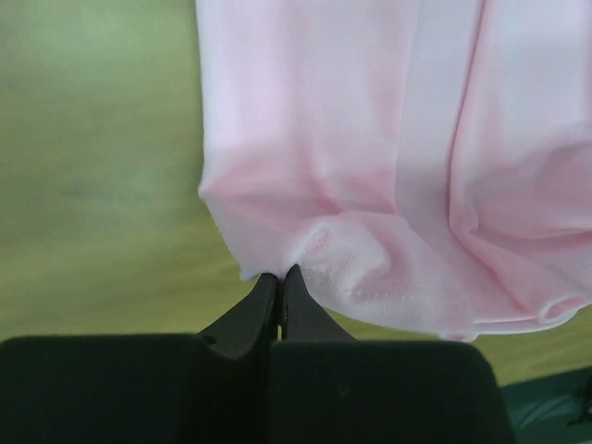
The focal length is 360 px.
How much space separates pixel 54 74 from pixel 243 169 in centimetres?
9.9

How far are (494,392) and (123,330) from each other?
0.837 feet

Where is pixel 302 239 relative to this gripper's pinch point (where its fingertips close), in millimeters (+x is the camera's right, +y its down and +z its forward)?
(8, -11, 12)

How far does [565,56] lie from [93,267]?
0.299 meters

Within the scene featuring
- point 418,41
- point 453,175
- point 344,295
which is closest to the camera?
point 344,295

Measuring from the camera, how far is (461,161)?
0.223m

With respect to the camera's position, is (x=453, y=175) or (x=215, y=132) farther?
(x=453, y=175)

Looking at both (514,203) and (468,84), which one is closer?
(468,84)

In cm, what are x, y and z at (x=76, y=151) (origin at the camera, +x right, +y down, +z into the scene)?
(-11.4, -3.9, 18.4)

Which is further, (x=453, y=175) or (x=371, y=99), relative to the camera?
(x=453, y=175)

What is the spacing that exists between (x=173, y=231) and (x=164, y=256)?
0.060 ft

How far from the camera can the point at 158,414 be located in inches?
1.17

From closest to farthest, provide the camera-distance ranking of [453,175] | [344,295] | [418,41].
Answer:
[344,295] → [418,41] → [453,175]

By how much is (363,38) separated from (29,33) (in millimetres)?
154

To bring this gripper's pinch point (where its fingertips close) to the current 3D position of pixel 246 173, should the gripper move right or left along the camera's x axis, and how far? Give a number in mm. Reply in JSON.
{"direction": "left", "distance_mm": 23}

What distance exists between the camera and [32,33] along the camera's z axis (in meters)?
0.159

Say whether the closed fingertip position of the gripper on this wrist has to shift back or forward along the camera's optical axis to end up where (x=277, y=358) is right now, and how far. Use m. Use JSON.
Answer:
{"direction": "back", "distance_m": 0.117}

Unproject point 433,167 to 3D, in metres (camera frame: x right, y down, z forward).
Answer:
(0.084, -0.037, 0.225)

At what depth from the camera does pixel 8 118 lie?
173 millimetres

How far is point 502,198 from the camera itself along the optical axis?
23.6cm

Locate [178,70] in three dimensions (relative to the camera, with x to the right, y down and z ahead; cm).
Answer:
(-5.8, -7.6, 17.5)

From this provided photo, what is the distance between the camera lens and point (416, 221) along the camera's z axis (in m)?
0.233

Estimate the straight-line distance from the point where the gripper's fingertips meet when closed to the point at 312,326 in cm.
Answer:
6.8

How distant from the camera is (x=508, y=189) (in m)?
0.236

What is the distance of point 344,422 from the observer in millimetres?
29

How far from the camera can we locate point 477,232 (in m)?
0.237

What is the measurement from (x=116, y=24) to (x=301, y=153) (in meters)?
0.107
